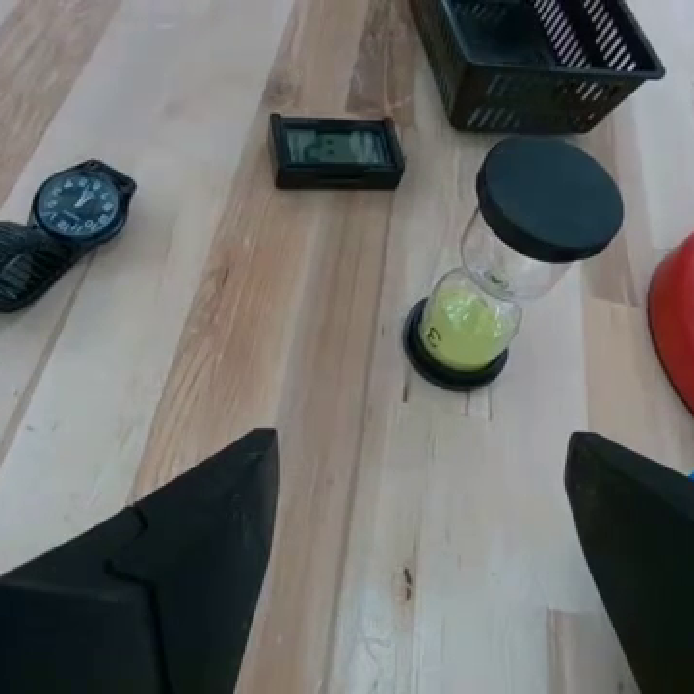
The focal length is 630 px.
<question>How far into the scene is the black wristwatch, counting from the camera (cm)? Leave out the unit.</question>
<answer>25.0</answer>
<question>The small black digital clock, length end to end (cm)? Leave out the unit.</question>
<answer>6.2</answer>
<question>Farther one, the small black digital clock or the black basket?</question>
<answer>black basket</answer>
